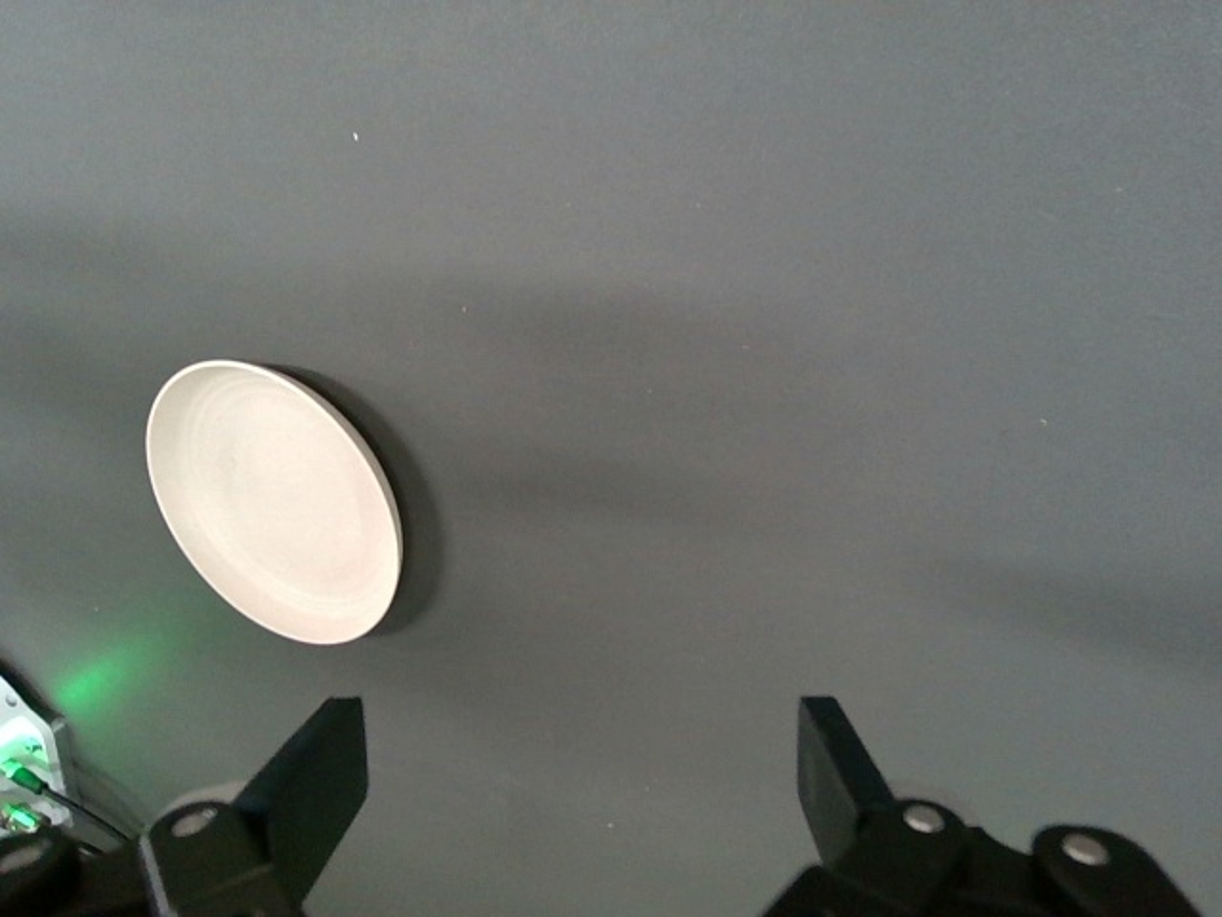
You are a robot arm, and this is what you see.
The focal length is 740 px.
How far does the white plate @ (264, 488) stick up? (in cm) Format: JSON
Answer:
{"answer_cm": 2.4}
